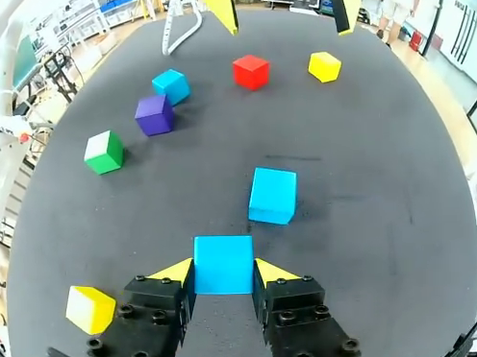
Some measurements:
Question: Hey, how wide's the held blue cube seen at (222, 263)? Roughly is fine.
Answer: 3 centimeters

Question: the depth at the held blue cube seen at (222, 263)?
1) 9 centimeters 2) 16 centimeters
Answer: 1

